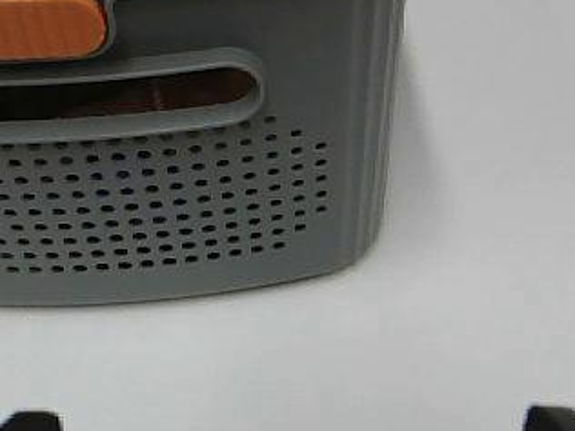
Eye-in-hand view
[request] Find a grey perforated basket and give the pixel.
[reply] (166, 184)
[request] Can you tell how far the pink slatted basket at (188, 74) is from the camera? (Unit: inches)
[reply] I can't find the pink slatted basket in this picture.
